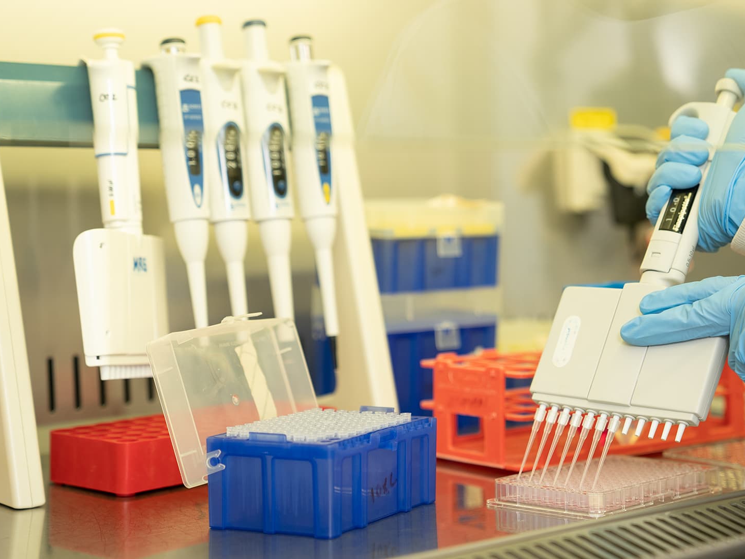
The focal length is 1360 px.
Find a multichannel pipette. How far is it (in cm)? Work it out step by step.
Location: (617, 362)
Edge pixels: (580, 485), (733, 82)
Size in pixels = sqrt((733 - 580)^2 + (485 - 82)^2) = 431 px
Real size ≈ 26.2 cm
Depth = focal length * real size / size in pixels = 1360 * 26.2 / 431 = 82.7 cm
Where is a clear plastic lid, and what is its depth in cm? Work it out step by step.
Location: (226, 383)
Edge pixels: (167, 422), (298, 335)
Size in pixels = sqrt((298 - 167)^2 + (422 - 335)^2) = 157 px
Real size ≈ 10.0 cm
Depth = focal length * real size / size in pixels = 1360 * 10.0 / 157 = 86.6 cm
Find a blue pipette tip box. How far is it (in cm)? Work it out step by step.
Location: (282, 436)
Edge pixels: (147, 352), (431, 502)
Size in pixels = sqrt((431 - 147)^2 + (502 - 352)^2) = 321 px
Real size ≈ 19.3 cm
Depth = focal length * real size / size in pixels = 1360 * 19.3 / 321 = 81.8 cm
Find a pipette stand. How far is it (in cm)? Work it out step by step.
Location: (355, 283)
Edge pixels: (333, 64), (367, 403)
Size in pixels = sqrt((367 - 333)^2 + (403 - 64)^2) = 341 px
Real size ≈ 25.9 cm
Depth = focal length * real size / size in pixels = 1360 * 25.9 / 341 = 103.3 cm
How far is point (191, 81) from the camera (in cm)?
90.4
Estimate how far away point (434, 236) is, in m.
1.211
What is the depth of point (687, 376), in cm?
79.6
